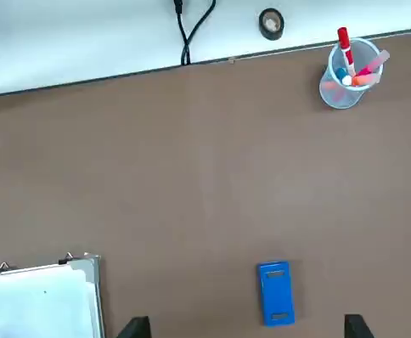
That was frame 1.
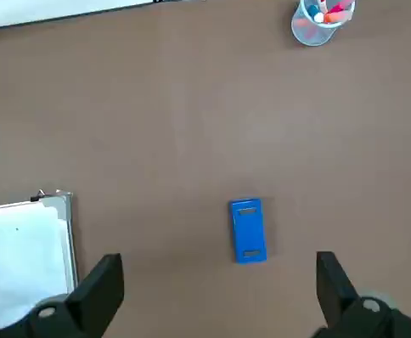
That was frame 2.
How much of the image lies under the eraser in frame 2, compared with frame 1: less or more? more
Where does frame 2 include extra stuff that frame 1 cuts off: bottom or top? bottom
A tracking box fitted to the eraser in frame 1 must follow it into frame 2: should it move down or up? up
